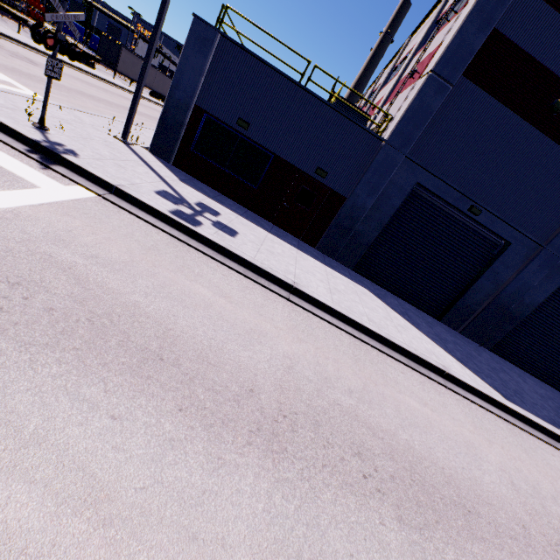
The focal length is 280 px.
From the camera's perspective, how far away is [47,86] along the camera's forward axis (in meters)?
6.84

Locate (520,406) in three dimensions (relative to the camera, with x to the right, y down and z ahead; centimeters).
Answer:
(752, 396, 877)

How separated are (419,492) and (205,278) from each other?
5028 millimetres

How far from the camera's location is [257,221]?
1105cm

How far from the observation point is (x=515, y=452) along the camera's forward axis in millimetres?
6566

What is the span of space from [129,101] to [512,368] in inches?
1302

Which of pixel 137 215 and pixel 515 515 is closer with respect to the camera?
pixel 515 515

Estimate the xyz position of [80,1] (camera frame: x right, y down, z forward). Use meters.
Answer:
(-49.28, -68.99, 69.31)

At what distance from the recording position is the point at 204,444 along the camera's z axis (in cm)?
296

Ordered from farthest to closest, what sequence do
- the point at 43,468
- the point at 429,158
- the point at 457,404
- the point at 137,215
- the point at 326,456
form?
the point at 429,158
the point at 457,404
the point at 137,215
the point at 326,456
the point at 43,468

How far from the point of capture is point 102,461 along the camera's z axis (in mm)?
2398

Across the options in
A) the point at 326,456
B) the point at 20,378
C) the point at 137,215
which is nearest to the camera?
the point at 20,378

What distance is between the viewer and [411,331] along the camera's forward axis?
31.1 feet

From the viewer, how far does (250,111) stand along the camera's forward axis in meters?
10.8

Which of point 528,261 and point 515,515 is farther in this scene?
point 528,261

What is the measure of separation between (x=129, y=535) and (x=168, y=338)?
86.2 inches

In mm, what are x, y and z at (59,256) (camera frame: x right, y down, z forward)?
(-3282, -346, 4176)

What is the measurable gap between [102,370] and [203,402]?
3.84 ft

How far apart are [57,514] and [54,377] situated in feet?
3.98

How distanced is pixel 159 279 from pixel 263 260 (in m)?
3.30

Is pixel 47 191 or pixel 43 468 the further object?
pixel 47 191

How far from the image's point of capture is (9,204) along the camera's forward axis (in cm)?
458

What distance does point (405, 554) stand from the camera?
3.11 m
